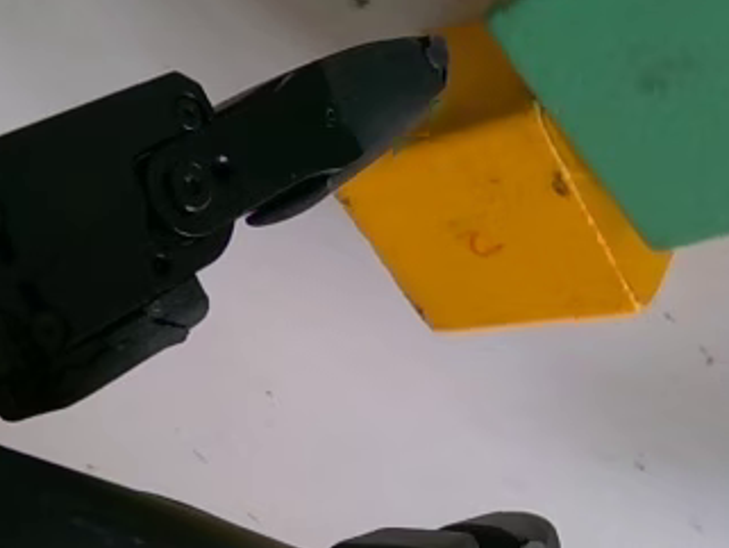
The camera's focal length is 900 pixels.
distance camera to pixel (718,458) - 249 millimetres
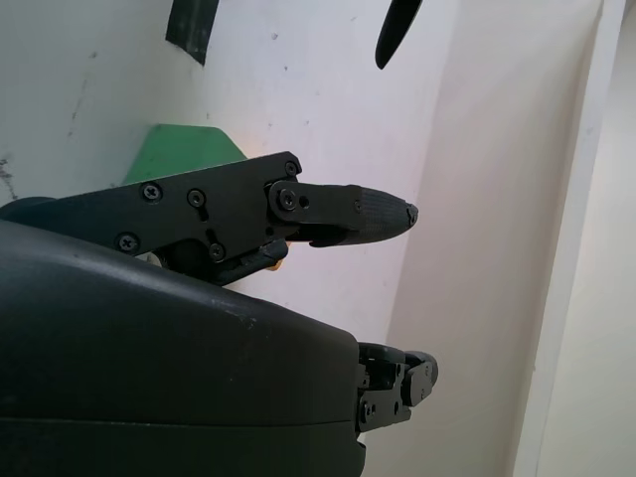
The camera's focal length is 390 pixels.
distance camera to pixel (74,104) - 166 millimetres
